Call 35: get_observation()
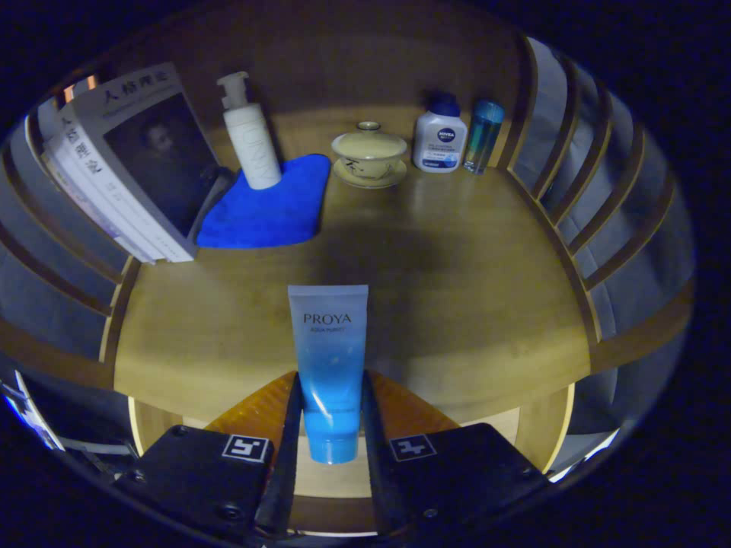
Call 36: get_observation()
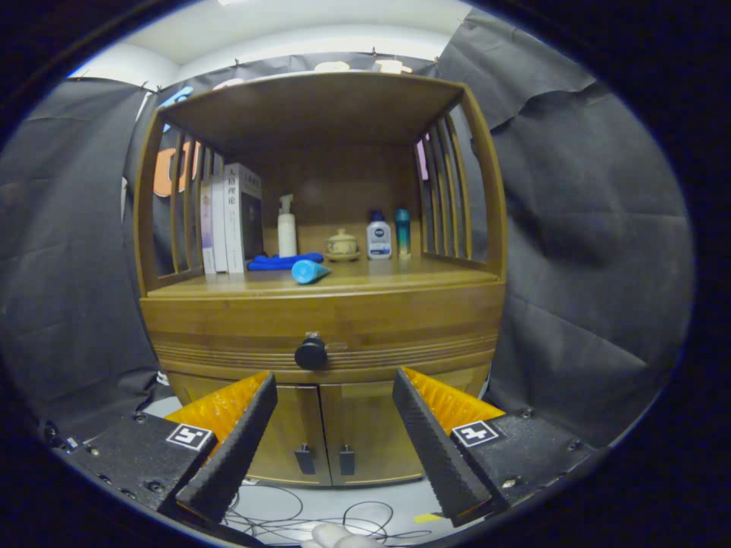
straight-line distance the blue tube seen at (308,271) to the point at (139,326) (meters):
1.18
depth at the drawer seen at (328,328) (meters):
0.29
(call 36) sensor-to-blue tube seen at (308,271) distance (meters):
0.30
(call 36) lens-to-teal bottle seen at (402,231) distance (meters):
0.63
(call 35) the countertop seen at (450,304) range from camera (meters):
0.20
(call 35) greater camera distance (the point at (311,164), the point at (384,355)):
point at (311,164)
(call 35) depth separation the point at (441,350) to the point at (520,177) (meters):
0.10
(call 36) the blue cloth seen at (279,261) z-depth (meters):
0.48
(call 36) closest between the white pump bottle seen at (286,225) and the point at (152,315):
point at (152,315)
